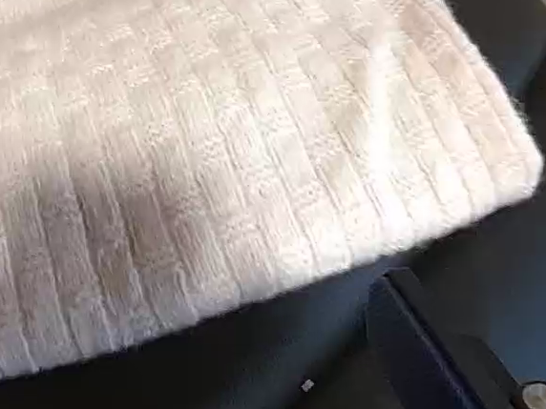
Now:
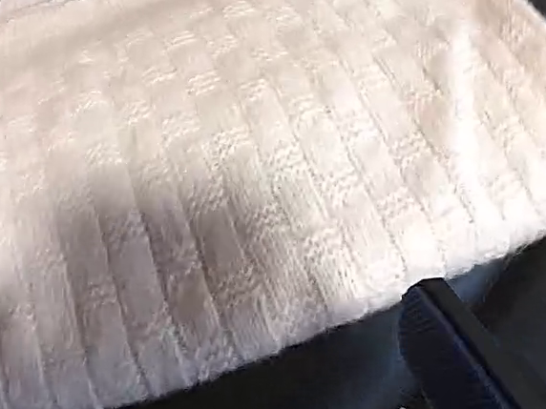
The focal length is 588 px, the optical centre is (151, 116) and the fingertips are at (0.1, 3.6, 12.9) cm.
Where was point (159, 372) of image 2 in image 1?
[89, 337]
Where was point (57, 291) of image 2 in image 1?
out of view
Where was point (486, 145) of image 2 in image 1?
[397, 147]
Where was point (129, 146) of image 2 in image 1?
[68, 130]
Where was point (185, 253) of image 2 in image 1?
[114, 230]
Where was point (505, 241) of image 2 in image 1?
[409, 236]
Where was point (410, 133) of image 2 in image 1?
[326, 132]
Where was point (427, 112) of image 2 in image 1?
[343, 114]
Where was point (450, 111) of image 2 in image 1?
[365, 114]
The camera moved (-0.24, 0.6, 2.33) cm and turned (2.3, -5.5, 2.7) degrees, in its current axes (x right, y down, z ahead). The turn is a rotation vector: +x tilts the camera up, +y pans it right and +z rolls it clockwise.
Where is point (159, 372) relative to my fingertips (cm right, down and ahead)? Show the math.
Same point in image 1: (89, 337)
Lens distortion: too large to triangulate
Estimated depth ≈ 19.8 cm
Right of the camera ≈ 0.3 cm
Down from the camera ≈ 9.3 cm
From the fingertips = (right, down, depth) - fingertips = (0.3, 9.3, 19.8) - (0.1, 3.6, 12.9) = (0.2, 5.7, 6.9) cm
Would the fingertips close on that exact spot? no
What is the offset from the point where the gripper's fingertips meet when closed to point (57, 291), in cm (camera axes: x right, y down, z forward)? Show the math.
Same point in image 1: out of view, so can't triangulate
Estimated depth ≈ 21.4 cm
Right of the camera ≈ -3.6 cm
Down from the camera ≈ 6.6 cm
From the fingertips = (right, down, depth) - fingertips = (-3.6, 6.6, 21.4) - (0.1, 3.6, 12.9) = (-3.7, 3.0, 8.5) cm
Would the fingertips close on that exact spot? no
